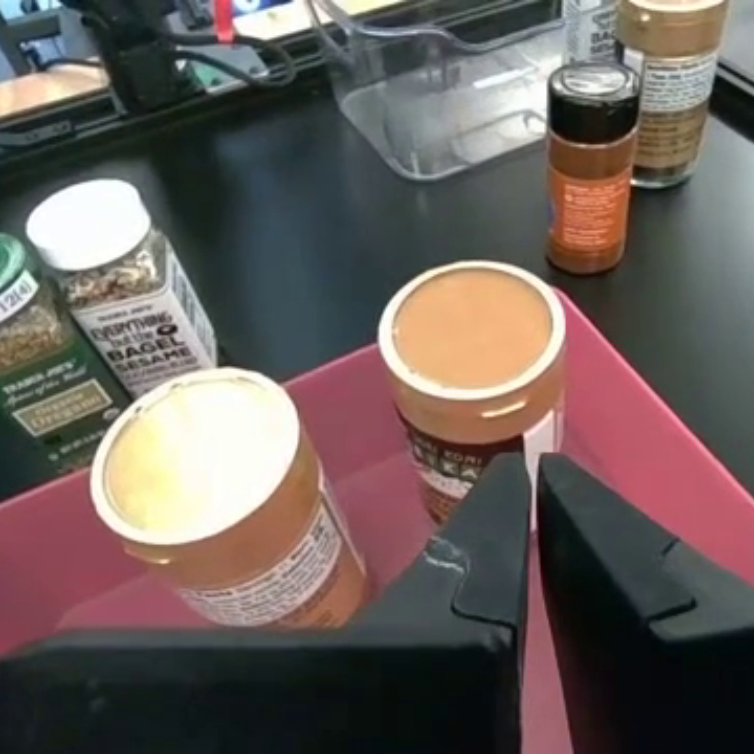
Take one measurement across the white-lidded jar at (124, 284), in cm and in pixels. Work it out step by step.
Real span ≈ 4.8 cm
Edges: (72, 314), (174, 256)
Span in pixels = √((174 − 72)² + (314 − 256)²) = 117 px
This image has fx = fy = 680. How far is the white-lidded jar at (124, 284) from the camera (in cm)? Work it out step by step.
Depth = focal length × real span / span in pixels = 680 × 4.8 / 117 = 27.9 cm
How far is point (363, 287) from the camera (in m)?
0.396
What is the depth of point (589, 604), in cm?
7.5
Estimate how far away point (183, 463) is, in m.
0.187
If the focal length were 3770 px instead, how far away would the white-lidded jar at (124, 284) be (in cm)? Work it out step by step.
Depth = focal length × real span / span in pixels = 3770 × 4.8 / 117 = 154.7 cm
